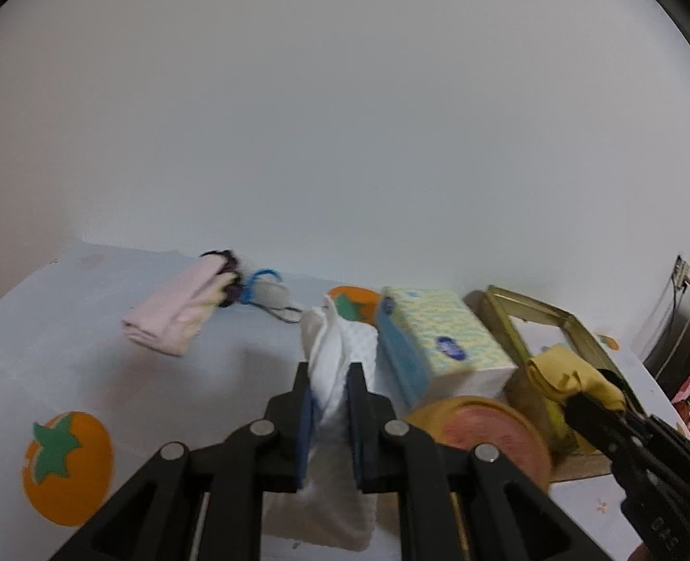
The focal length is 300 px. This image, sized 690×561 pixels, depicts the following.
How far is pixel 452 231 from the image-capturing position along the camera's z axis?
0.368 m

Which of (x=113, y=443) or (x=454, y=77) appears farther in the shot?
(x=454, y=77)

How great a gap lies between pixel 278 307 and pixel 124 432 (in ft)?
0.599

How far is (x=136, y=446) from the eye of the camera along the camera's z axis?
12.6cm

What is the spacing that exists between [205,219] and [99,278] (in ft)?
0.512

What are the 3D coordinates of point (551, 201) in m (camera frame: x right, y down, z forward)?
(0.305, -0.119, 0.347)

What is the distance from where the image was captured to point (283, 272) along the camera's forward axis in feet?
1.250

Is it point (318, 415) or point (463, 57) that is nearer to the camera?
point (318, 415)

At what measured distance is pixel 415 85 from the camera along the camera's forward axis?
27.7cm

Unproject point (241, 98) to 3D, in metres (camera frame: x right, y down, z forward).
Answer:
(-0.114, -0.209, 0.275)

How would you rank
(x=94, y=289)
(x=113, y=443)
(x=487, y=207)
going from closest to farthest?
(x=113, y=443), (x=94, y=289), (x=487, y=207)

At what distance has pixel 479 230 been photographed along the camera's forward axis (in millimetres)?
368

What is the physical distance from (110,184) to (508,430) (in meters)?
0.511

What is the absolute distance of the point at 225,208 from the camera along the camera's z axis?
336 millimetres

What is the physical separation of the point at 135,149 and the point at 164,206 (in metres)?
0.092

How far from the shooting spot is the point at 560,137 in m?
0.297

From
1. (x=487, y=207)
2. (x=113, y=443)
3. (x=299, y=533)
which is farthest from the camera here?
(x=487, y=207)

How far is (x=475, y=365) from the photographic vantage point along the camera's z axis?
0.674 ft

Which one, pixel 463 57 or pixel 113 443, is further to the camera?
pixel 463 57

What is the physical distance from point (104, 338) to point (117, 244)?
0.221 m

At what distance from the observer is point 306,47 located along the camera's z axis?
0.250 metres

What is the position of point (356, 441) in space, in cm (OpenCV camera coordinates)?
(0.4, 4.6, 7.5)

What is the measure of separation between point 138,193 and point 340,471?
0.401 meters
